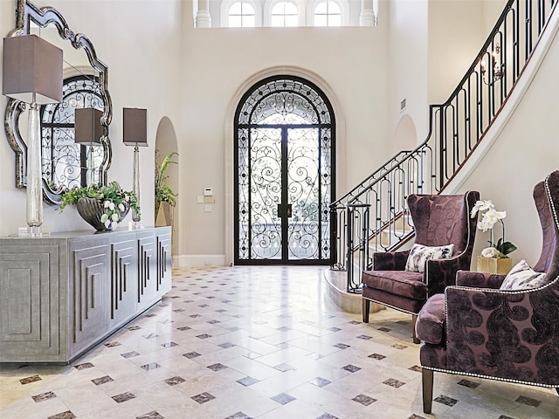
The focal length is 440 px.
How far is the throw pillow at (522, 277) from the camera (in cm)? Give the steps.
Opposite edges: (504, 278), (544, 278)
Physical span ≈ 21.6 cm
Span in the image = 544 − 504 = 40 px
Distance = focal length × physical span ÷ span in the image = 440 × 21.6 ÷ 40 = 237.6 cm
